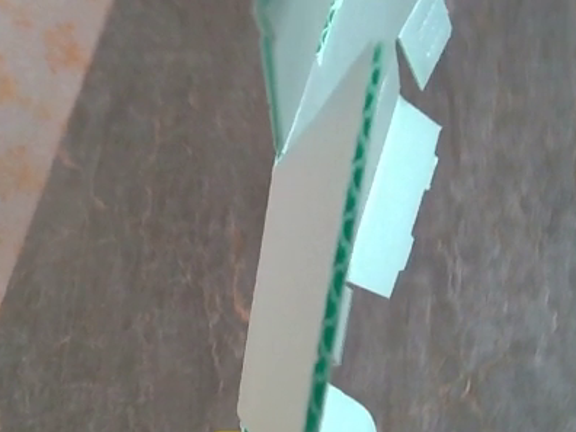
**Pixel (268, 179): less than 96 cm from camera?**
Yes

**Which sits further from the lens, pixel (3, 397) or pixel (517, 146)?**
Pixel (3, 397)

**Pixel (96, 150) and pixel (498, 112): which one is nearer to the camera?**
Pixel (498, 112)

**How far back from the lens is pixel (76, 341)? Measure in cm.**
About 53.2 cm

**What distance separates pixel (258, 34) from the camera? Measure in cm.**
About 55.5 cm

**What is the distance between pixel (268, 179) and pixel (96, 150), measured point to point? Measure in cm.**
About 20.5 cm

